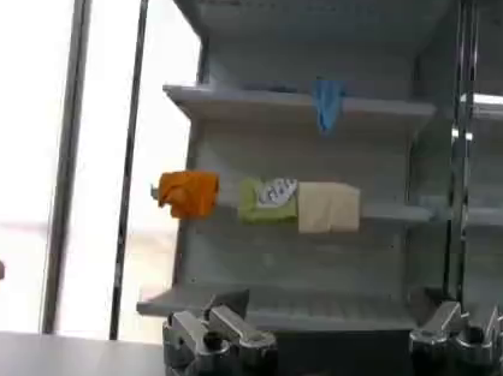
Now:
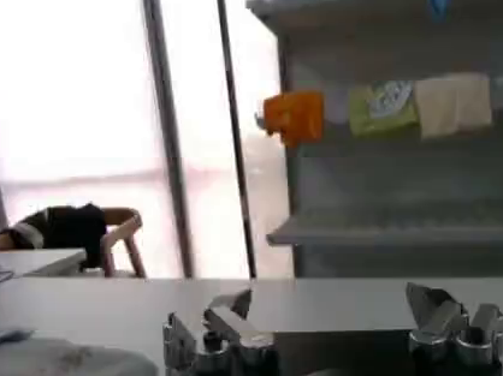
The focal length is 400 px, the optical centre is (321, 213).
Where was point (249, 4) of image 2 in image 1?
[167, 87]
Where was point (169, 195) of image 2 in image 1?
[47, 251]
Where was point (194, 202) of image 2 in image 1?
[71, 262]
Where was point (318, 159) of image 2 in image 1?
[209, 236]
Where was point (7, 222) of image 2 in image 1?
out of view
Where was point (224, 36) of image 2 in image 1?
[133, 111]
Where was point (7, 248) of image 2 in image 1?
out of view
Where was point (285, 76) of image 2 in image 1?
[194, 157]
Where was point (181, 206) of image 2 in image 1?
[57, 263]
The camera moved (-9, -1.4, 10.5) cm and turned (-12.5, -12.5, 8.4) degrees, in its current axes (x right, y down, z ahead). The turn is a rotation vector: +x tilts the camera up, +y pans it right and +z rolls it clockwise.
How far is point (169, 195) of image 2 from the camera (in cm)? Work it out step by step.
Match in image 1: (47, 251)
Lens distortion: small
With the camera's turn undone = (47, 251) rotated by (12.5, 12.5, -8.4) degrees = (162, 193)
Parallax in x = 162 − 169 = -7 px, too small to triangulate
Depth ≈ 201.8 cm
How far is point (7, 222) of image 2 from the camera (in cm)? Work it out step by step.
Match in image 1: out of view, so can't triangulate
Depth ≈ 232.9 cm
